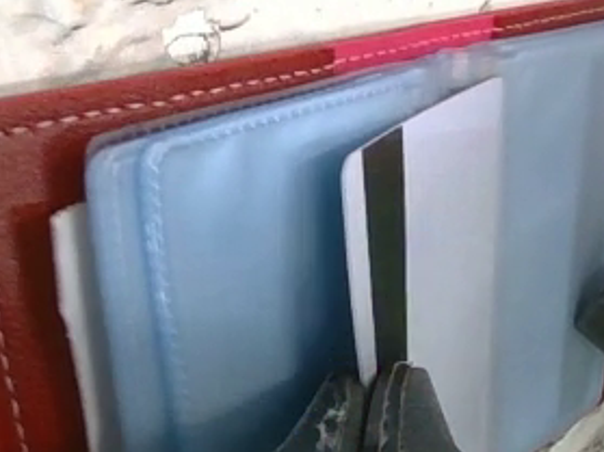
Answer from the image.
**What's the z-distance of the surface at x=338, y=18 from the camera?
(a) 7.9 centimetres
(b) 14.2 centimetres**
(b)

**Please tell me the depth of the surface at x=379, y=124 as seen from the camera.
(a) 9.7 centimetres
(b) 14.7 centimetres**
(b)

**From this vantage point, how far off is the surface at x=464, y=11?
(a) 25.1 centimetres
(b) 16.3 centimetres**
(b)

**how far is the surface at x=418, y=152 from the surface at x=464, y=11 in real life
(a) 4.5 centimetres
(b) 2.9 centimetres
(c) 1.2 centimetres
(d) 1.9 centimetres**
(b)

